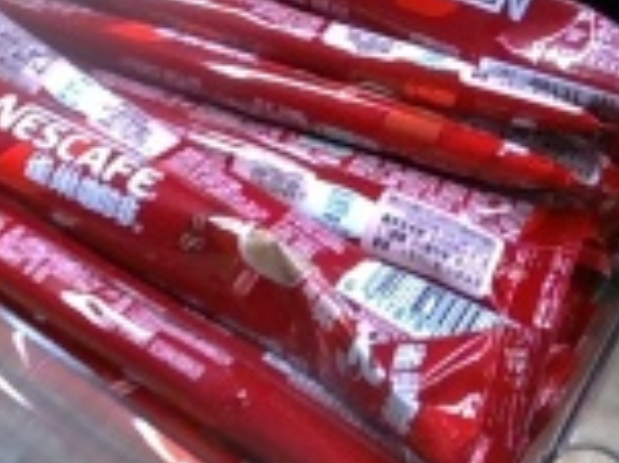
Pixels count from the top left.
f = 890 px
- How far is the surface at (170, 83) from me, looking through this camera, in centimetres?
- The surface at (170, 83) sits about 18.9 centimetres away.
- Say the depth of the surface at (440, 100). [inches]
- Its depth is about 7.3 inches.
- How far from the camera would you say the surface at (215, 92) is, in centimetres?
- I'd say 18.6 centimetres.
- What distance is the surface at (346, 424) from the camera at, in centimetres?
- Around 13.9 centimetres.
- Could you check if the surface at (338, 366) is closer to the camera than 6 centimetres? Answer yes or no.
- no
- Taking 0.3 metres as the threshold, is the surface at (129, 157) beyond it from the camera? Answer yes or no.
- no
